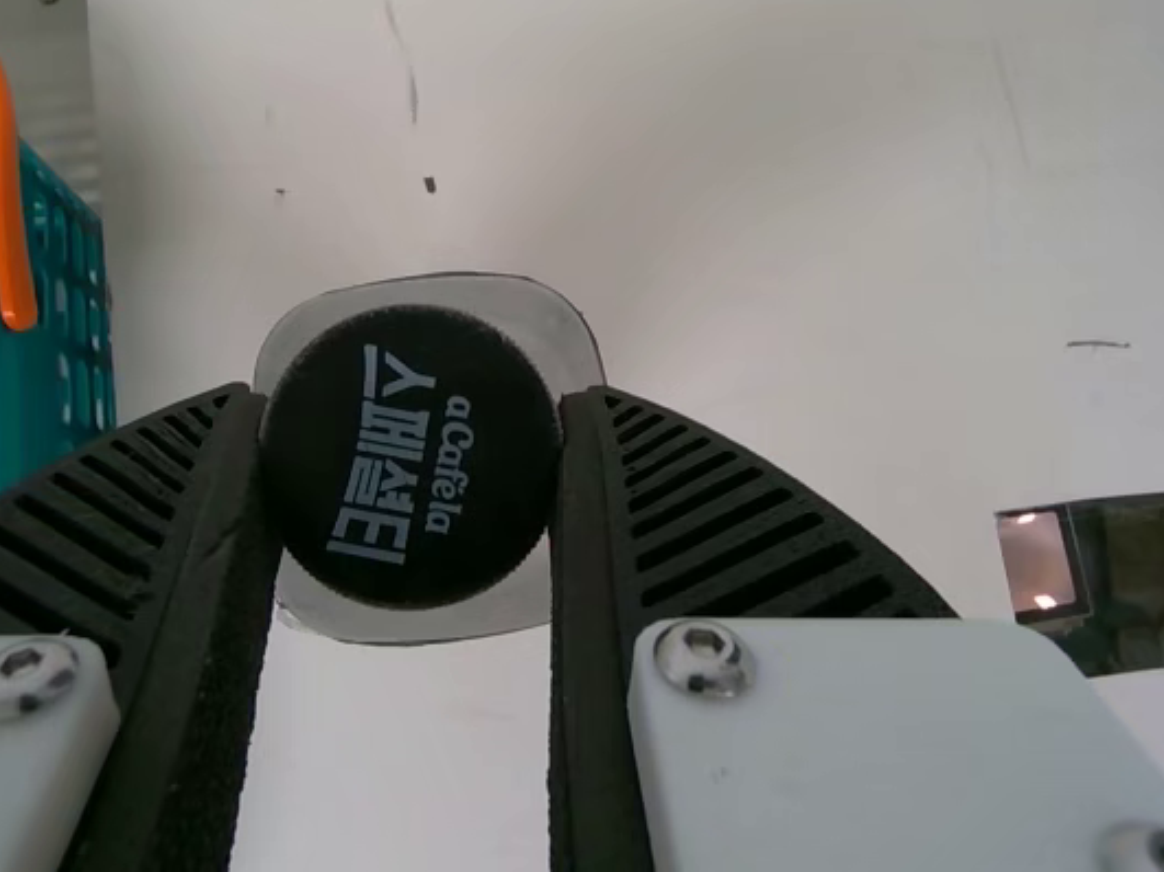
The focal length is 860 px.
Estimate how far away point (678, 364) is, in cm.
31.2
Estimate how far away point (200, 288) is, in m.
0.320
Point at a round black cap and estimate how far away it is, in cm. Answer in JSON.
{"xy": [411, 428], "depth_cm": 11.0}
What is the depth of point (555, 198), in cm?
32.3
